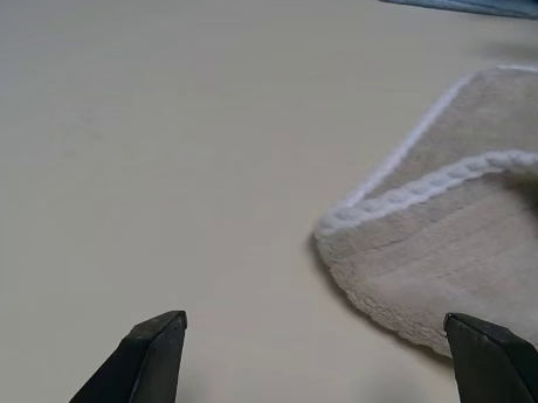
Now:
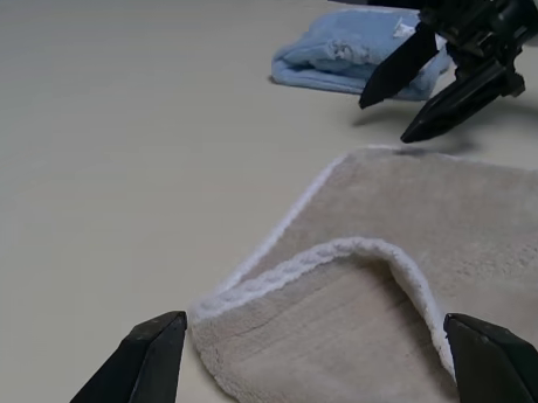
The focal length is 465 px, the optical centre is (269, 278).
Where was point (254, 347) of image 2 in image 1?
[389, 264]
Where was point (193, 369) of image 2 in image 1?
[317, 285]
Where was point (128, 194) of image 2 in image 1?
[234, 108]
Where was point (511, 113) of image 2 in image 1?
out of view
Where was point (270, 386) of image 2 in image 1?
[410, 304]
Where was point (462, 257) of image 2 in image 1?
out of view
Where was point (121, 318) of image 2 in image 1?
[240, 227]
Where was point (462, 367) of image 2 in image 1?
on the gripper
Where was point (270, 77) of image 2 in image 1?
out of view
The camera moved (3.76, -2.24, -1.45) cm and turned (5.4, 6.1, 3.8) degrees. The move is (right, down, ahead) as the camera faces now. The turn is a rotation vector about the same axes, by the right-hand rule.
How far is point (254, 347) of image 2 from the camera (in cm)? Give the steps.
In image 1: (389, 264)
Lens distortion: small
With the camera's turn undone = (389, 264) rotated by (-5.4, -6.1, -3.8) degrees = (338, 302)
Shift in x = 338 - 254 = 84 px
Pixels from centre = 338 - 269 = 69 px
Depth = (focal length × move right - pixels from centre × move ahead) / shift = (465 × 3.76 - 69 × (-1.45)) / 84 = (1748.4 - (-100.05)) / 84 = 1848.45 / 84 = 22.0 cm
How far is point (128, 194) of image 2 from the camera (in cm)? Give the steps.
In image 1: (234, 108)
Lens distortion: small
With the camera's turn undone = (234, 108) rotated by (-5.4, -6.1, -3.8) degrees = (176, 158)
Shift in x = 176 - 128 = 48 px
Pixels from centre = 176 - 269 = -93 px
Depth = (focal length × move right - pixels from centre × move ahead) / shift = (465 × 3.76 - (-93) × (-1.45)) / 48 = (1748.4 - 134.85) / 48 = 1613.55 / 48 = 33.6 cm
